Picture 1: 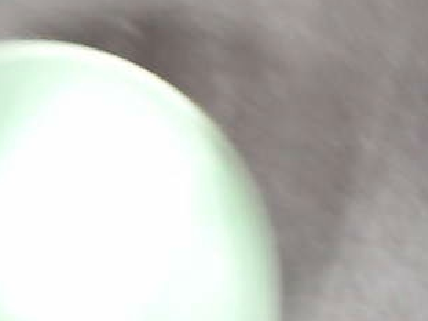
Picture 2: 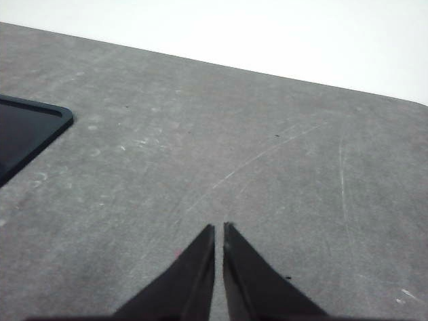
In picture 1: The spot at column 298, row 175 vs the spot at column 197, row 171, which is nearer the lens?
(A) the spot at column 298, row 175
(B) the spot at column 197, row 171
B
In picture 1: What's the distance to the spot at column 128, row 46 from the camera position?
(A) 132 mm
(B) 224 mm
B
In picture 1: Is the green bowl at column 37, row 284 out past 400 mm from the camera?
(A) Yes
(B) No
B
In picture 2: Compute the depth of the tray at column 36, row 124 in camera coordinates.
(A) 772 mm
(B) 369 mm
B
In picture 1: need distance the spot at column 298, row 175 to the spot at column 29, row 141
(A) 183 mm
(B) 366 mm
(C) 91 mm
C
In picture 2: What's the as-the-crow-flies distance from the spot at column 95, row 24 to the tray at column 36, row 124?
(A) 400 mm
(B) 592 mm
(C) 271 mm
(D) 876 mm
A
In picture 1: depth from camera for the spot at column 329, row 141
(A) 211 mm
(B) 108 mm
A
